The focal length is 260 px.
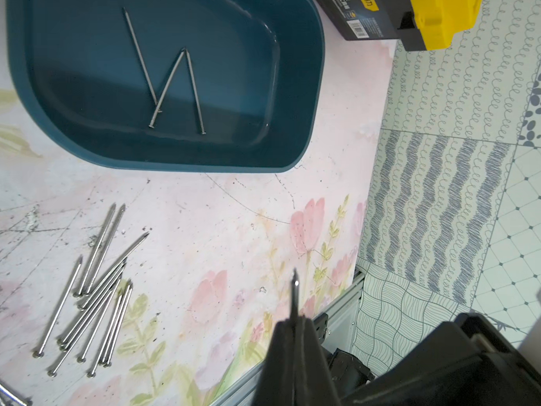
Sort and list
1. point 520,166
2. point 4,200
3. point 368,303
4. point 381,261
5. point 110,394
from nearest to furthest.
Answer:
point 4,200 < point 110,394 < point 520,166 < point 381,261 < point 368,303

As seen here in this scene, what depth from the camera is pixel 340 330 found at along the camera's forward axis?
28.57 inches

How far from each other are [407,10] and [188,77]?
26.1cm

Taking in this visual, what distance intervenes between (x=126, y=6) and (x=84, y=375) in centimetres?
29.7

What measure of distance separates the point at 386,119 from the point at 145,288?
651mm

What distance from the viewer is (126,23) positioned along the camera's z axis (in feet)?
0.669

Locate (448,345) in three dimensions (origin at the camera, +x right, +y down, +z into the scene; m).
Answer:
(0.091, 0.068, 0.130)

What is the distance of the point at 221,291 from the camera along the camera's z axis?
361 mm

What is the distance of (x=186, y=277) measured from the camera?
314 millimetres

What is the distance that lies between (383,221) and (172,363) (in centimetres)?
58.8

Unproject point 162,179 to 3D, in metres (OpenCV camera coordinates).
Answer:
(-0.103, -0.022, 0.262)

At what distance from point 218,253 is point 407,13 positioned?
0.360 m

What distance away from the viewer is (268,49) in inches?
11.91

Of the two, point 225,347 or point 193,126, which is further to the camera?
point 225,347

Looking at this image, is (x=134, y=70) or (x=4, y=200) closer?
(x=4, y=200)

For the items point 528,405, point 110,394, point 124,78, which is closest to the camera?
point 528,405

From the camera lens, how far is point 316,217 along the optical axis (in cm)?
49.0

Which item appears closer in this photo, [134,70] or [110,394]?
[134,70]

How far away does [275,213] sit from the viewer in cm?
39.9

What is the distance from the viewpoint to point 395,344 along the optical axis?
0.741 m

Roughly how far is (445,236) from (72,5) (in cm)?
73.0

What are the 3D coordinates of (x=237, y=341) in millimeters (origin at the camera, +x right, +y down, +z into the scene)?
(-47, 194, 414)

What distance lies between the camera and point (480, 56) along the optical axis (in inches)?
20.06
